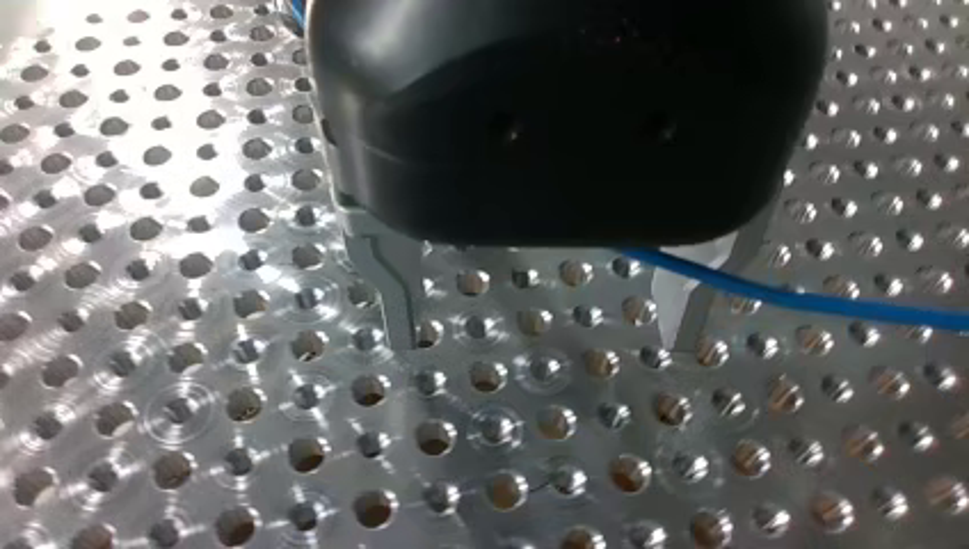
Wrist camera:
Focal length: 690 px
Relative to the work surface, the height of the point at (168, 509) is 0.0 cm.
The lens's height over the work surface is 15.0 cm.
